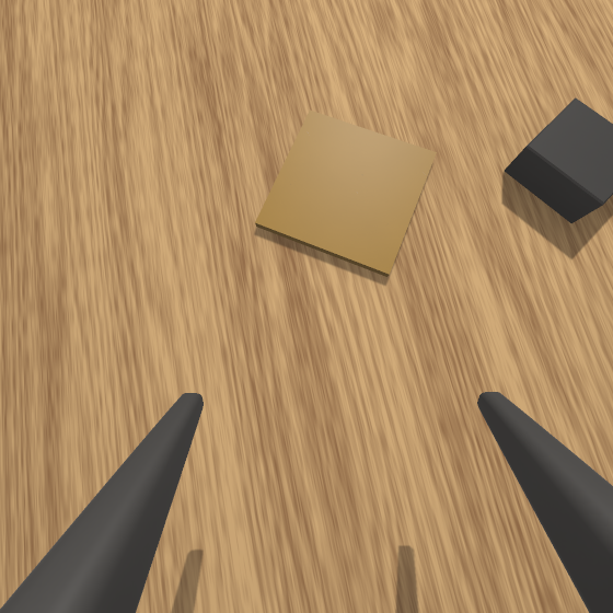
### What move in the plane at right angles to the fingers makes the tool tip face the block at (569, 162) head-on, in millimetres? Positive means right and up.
+122, +62

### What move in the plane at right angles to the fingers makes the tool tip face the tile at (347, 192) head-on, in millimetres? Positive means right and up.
+12, +46

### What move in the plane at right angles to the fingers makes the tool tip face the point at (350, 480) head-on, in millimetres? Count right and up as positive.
+11, -73

